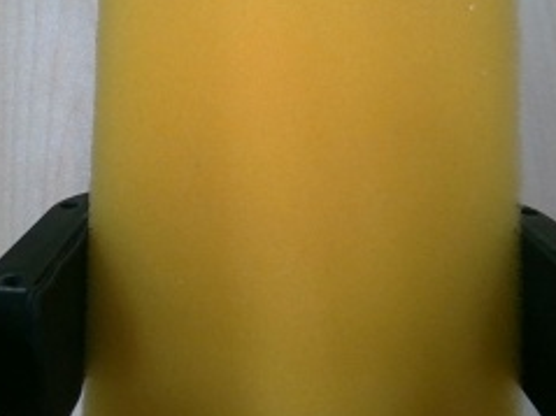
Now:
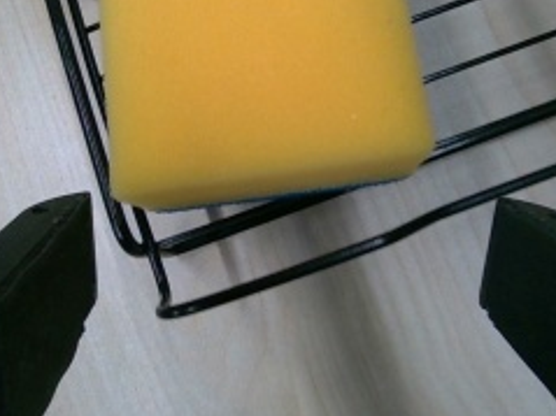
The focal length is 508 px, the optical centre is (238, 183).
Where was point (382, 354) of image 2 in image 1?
out of view
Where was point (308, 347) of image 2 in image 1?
out of view
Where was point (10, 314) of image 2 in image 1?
on the gripper
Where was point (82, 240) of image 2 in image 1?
on the gripper
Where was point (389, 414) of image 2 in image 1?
out of view
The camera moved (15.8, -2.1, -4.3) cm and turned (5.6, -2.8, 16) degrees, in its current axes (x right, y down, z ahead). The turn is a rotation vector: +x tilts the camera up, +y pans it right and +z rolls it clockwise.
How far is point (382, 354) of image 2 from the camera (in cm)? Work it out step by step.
Match in image 1: out of view, so can't triangulate
Estimated depth: about 16.1 cm
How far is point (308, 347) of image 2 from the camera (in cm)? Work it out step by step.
Match in image 1: out of view, so can't triangulate
Estimated depth: about 16.4 cm
